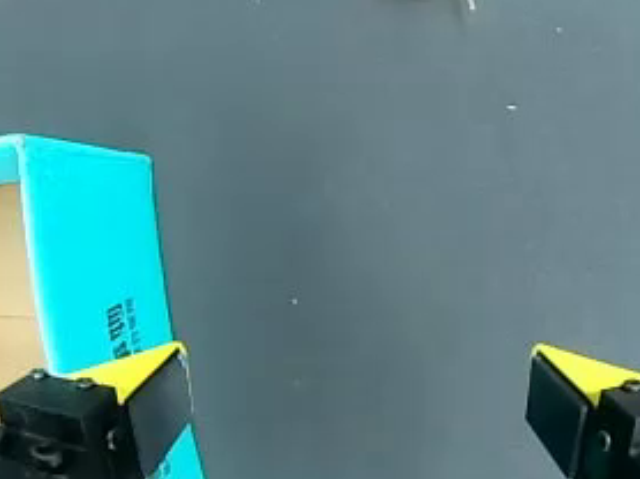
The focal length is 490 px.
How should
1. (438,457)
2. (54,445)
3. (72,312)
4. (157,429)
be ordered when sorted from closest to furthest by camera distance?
(54,445), (157,429), (72,312), (438,457)

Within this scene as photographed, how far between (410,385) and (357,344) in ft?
0.160

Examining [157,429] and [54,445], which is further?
[157,429]

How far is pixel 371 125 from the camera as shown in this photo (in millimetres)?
305

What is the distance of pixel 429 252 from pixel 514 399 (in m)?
0.131

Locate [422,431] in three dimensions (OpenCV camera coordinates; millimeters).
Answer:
(71, 142, 330)

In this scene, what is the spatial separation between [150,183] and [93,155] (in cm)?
7.6

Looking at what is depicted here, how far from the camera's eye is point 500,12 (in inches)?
11.39

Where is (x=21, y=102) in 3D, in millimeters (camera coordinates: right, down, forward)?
(-236, -99, 319)

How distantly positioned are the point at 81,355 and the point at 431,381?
0.227 meters

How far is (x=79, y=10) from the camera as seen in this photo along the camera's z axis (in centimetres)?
30.8

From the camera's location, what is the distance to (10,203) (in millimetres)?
323

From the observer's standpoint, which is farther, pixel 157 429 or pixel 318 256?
pixel 318 256

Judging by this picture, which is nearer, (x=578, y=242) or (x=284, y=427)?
(x=578, y=242)

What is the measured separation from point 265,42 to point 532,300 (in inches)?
9.97

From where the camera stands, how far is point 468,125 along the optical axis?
30.1 cm

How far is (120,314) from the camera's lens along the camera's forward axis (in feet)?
0.831

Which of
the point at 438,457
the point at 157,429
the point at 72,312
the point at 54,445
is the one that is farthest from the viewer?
the point at 438,457

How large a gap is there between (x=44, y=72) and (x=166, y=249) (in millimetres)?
169

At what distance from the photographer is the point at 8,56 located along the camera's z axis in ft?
1.037

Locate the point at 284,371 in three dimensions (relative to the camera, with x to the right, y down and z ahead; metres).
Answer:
(-0.025, 0.092, 0.330)

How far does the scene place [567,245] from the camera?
307 millimetres

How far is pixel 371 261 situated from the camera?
31.6 centimetres
